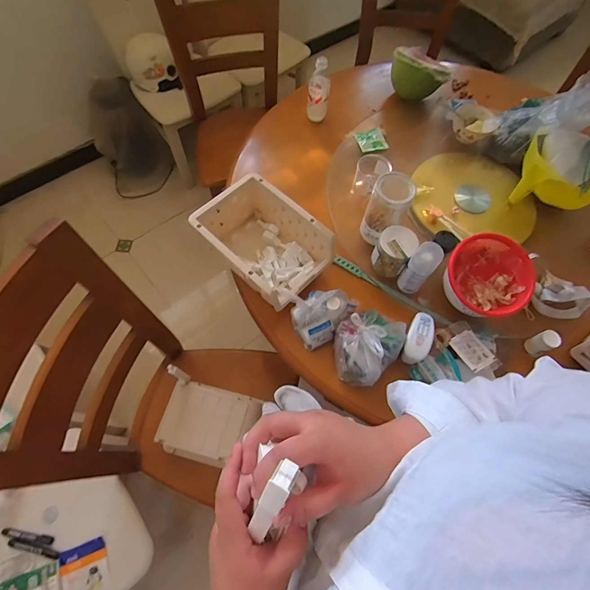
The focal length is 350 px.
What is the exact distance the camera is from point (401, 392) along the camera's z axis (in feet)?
1.421

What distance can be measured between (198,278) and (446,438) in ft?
5.321

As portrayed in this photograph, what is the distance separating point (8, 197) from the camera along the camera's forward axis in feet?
6.029

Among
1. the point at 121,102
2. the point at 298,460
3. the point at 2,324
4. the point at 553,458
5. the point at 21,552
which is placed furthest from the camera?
the point at 121,102

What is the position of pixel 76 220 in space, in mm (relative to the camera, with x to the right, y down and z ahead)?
(-1129, -384, 1826)

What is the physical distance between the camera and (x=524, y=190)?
35.78 inches

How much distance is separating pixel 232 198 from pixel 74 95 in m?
1.480

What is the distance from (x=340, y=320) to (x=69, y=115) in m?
1.854

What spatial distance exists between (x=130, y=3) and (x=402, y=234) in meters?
1.605

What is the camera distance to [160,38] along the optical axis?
1.472 metres

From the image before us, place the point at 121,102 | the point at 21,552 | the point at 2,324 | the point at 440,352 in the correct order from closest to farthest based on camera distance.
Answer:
the point at 2,324 < the point at 440,352 < the point at 21,552 < the point at 121,102

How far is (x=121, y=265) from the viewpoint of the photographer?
1.711 meters

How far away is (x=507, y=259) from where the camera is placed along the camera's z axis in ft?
2.437

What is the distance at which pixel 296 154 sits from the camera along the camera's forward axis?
102.5 centimetres

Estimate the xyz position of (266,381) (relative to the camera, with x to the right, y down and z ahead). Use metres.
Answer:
(-0.085, 0.262, 1.071)

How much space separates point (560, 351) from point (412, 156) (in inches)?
28.62

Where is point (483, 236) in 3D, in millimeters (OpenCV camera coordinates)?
(404, -125, 757)

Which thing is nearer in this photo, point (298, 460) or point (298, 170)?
point (298, 460)

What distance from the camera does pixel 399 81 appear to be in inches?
42.03

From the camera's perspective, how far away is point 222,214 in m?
0.810

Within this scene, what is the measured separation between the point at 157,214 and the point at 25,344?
4.416 ft

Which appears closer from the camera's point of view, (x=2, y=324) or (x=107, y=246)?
(x=2, y=324)

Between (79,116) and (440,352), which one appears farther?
(79,116)
